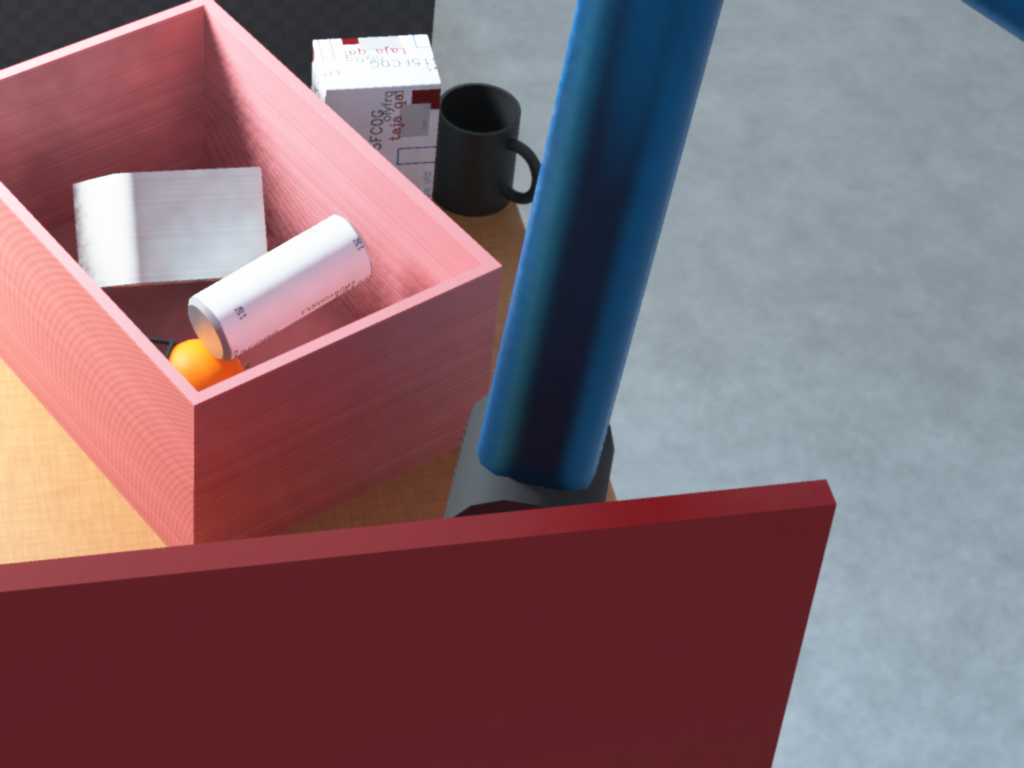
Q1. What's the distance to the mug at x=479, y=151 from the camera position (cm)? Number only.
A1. 214

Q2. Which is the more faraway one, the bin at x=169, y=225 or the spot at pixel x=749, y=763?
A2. bin at x=169, y=225

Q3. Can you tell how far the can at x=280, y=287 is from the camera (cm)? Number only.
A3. 192

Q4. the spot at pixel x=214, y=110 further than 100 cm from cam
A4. yep

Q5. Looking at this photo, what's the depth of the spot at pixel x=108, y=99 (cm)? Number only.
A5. 208

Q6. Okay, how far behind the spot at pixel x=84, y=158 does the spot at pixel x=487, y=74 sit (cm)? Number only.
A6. 169

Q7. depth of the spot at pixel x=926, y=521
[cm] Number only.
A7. 323

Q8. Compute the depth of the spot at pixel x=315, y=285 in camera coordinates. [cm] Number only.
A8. 193

